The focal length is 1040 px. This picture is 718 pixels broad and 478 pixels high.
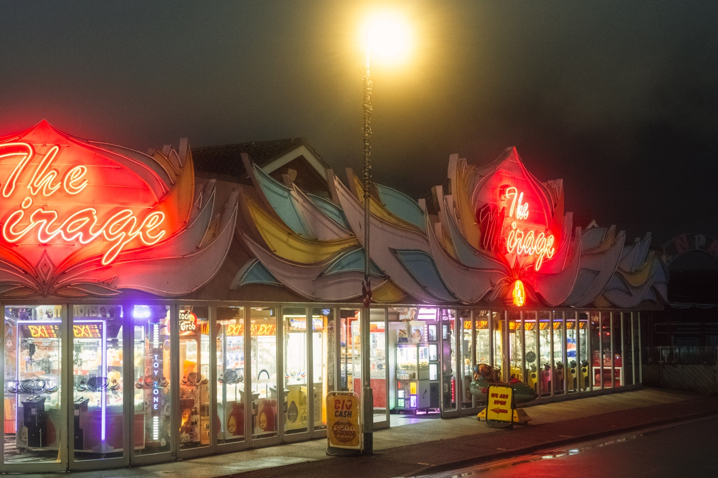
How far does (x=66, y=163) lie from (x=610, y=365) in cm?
2523

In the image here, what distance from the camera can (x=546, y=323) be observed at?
110 feet

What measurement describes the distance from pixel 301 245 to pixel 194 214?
132 inches

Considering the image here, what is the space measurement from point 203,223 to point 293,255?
288cm

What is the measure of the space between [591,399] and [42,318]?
69.2ft

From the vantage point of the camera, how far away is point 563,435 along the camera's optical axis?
2360 centimetres

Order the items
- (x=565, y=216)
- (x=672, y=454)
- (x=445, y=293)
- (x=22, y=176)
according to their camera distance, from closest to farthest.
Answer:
(x=22, y=176)
(x=672, y=454)
(x=445, y=293)
(x=565, y=216)

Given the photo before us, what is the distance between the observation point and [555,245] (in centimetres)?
3262

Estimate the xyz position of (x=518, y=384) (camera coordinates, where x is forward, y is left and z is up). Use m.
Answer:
(27.86, -4.20, -3.88)

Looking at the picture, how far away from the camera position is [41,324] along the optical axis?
59.4ft

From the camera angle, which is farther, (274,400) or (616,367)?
(616,367)

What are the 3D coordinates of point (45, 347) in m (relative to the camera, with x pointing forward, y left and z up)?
(18.13, 5.59, -1.94)

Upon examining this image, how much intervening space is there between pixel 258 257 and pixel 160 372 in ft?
10.4

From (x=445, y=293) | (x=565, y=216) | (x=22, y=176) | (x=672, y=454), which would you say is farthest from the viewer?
(x=565, y=216)

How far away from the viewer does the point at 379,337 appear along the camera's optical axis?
26.4m

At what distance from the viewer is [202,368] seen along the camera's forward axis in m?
19.6

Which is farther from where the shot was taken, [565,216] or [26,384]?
[565,216]

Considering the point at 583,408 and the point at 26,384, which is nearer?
the point at 26,384

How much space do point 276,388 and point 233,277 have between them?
9.02 ft

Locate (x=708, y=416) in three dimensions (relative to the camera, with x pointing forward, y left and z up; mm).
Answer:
(29763, -9731, -4977)

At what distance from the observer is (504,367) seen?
30268 millimetres

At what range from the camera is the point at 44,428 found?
17767 mm

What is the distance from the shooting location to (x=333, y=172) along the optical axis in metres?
22.6
